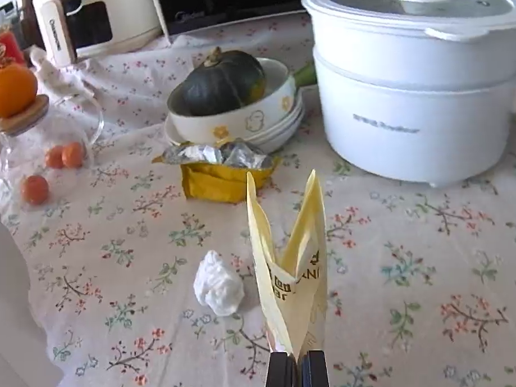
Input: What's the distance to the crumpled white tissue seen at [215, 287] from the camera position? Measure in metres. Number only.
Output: 0.328
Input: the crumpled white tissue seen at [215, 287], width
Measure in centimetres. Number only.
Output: 4.7
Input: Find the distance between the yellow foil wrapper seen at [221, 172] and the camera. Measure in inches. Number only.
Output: 16.7
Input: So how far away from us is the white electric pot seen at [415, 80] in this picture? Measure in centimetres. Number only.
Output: 34.5
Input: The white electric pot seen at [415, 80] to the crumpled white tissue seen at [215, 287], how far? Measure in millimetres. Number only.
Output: 264
